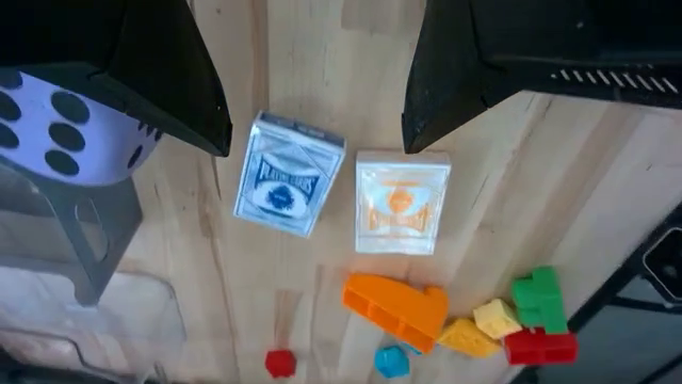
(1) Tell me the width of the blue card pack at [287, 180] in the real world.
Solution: 65 millimeters
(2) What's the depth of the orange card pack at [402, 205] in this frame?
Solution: 267 millimeters
